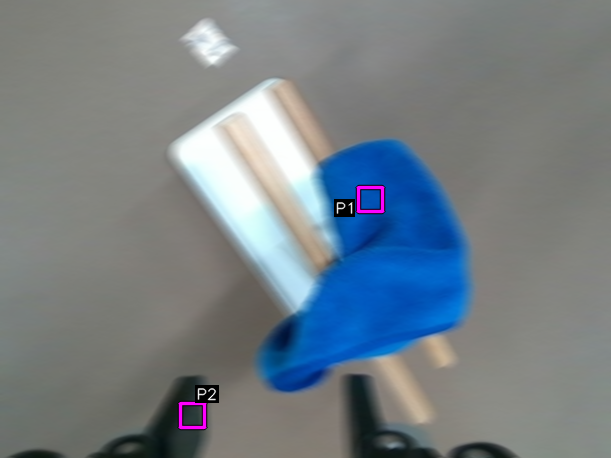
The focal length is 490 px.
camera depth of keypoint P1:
300 mm.
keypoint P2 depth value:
149 mm.
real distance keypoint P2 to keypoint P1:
184 mm.
